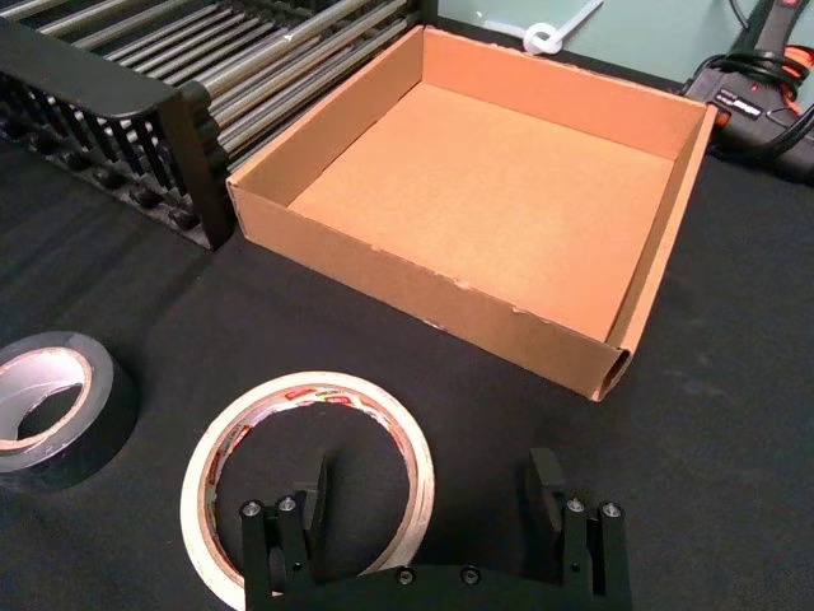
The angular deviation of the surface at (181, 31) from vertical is 88°.
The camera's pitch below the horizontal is 52°.
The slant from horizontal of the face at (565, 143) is 0°.
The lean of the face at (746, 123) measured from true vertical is 24°.
